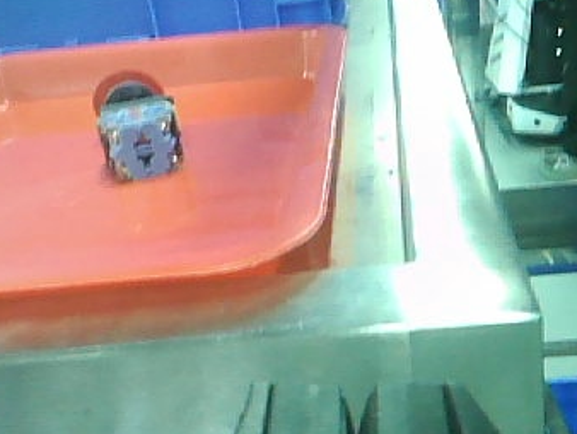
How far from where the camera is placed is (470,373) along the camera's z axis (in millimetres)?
233

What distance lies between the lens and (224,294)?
0.872 ft

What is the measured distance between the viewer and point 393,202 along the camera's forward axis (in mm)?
355

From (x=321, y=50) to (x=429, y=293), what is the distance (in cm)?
31.6

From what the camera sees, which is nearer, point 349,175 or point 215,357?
point 215,357

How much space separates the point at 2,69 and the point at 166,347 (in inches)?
15.06

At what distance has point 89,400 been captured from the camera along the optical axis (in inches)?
9.99

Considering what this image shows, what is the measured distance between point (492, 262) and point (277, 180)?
160 mm

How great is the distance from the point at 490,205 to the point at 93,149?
262mm

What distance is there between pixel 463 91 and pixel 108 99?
0.186m

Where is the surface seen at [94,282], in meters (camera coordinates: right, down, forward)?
(-0.060, 0.020, 0.269)

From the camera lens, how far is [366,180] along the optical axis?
0.379m

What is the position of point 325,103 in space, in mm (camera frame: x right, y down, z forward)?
(17, -52, 387)

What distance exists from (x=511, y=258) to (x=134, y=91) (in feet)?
0.875

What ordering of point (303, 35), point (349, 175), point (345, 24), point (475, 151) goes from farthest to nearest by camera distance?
1. point (345, 24)
2. point (303, 35)
3. point (349, 175)
4. point (475, 151)

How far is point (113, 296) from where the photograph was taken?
274 mm

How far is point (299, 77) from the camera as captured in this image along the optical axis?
546 millimetres

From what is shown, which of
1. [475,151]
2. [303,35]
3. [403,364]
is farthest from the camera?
[303,35]

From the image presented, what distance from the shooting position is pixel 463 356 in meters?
0.232

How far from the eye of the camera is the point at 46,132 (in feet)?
1.693

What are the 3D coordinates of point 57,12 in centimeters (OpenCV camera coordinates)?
(-17.4, -15.4, 65.9)

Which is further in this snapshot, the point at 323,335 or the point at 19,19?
the point at 19,19

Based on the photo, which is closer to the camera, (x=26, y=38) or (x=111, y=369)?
(x=111, y=369)
